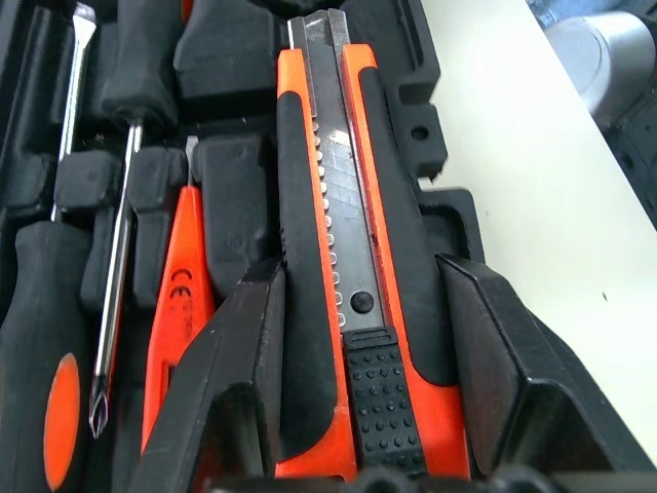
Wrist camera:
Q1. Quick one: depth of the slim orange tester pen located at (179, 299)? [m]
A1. 0.107 m

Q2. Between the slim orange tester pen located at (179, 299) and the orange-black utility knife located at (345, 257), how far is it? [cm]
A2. 4.7 cm

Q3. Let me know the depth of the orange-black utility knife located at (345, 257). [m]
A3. 0.094 m

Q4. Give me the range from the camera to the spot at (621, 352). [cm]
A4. 11.7 cm

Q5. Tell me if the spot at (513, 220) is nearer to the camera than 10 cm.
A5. no

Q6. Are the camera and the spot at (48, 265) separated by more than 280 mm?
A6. no

